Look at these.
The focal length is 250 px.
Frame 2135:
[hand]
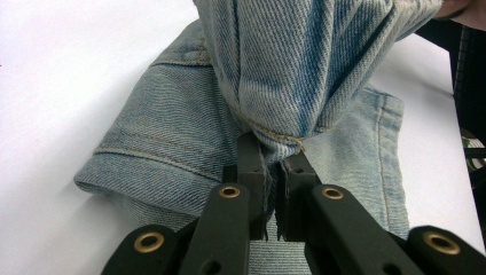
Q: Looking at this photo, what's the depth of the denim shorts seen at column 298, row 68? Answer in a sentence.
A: Its depth is about 7.6 cm.
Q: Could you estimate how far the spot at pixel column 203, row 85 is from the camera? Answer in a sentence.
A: The camera is 9.7 cm from the spot at pixel column 203, row 85.
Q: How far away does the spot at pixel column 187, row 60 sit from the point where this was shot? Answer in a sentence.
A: It's about 10.3 cm away.
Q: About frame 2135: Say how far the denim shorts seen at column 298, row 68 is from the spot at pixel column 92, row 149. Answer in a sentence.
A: I'd say 11.9 cm.
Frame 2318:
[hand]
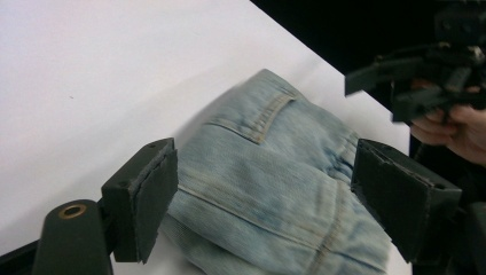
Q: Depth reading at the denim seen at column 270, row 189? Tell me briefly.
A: About 15.3 cm from the camera.
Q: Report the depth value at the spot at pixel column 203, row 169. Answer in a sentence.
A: That's 15.1 cm.
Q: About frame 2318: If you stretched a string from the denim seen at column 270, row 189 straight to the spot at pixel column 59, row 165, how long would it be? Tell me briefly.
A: ~13.3 cm
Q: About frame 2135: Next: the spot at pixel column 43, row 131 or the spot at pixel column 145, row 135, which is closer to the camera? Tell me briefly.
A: Looks like the spot at pixel column 145, row 135.
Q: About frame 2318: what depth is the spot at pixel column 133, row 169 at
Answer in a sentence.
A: The depth is 7.0 cm.
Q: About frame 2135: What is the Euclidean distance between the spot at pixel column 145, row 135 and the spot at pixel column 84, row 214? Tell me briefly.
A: roughly 6.2 cm
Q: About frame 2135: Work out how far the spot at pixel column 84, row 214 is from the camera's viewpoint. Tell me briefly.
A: Somewhere near 11.6 cm.
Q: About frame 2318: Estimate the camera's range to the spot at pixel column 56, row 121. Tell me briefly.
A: 17.1 cm or so.
